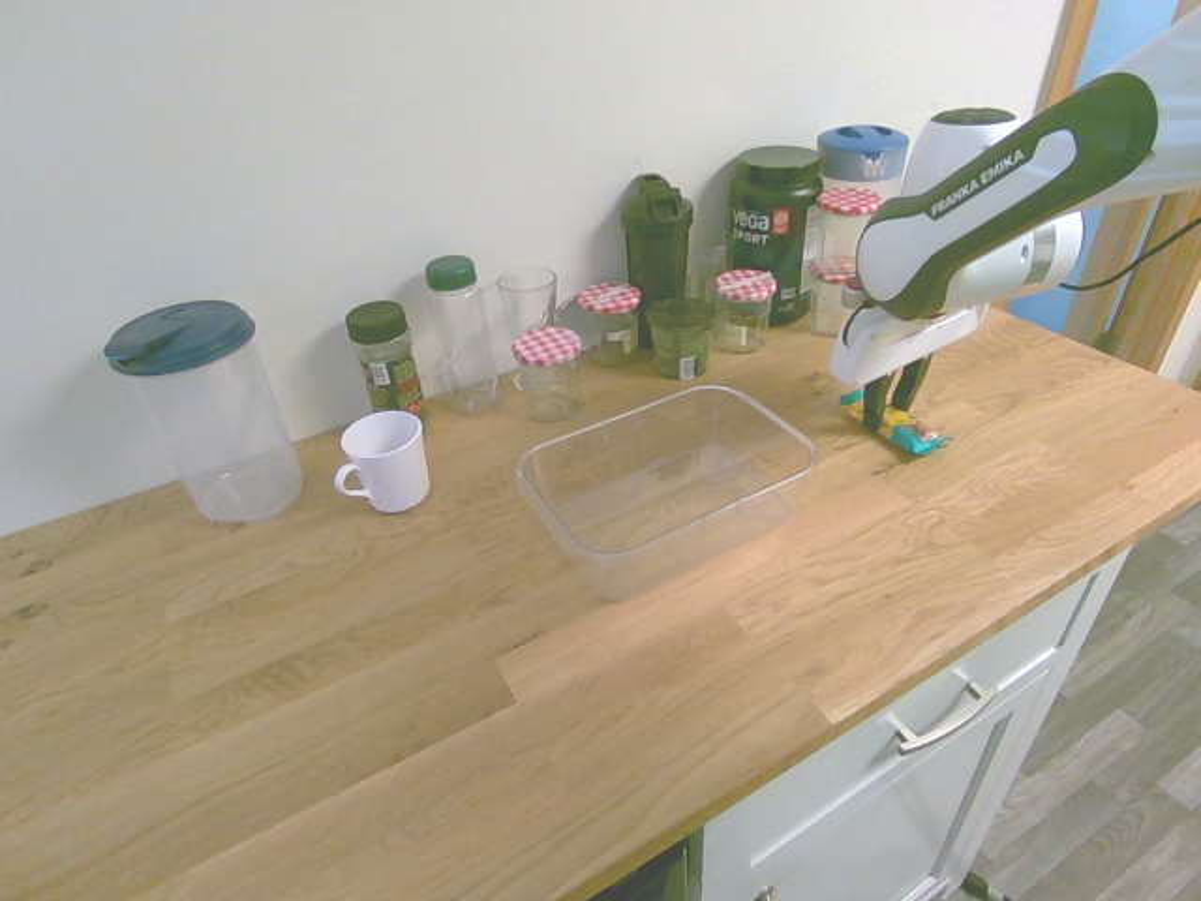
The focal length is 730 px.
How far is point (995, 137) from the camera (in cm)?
60.0
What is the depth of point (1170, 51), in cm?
39.7
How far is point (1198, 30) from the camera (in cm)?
38.7
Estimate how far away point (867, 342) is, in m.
0.72
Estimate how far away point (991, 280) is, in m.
0.58
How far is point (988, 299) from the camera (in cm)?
59.5
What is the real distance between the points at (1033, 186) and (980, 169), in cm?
4.3
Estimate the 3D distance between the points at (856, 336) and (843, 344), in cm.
1.5
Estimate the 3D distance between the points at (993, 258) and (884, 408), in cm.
27.7
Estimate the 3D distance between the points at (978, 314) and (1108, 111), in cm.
40.4
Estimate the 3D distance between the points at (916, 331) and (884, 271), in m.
0.20
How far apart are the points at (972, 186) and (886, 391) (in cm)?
33.1
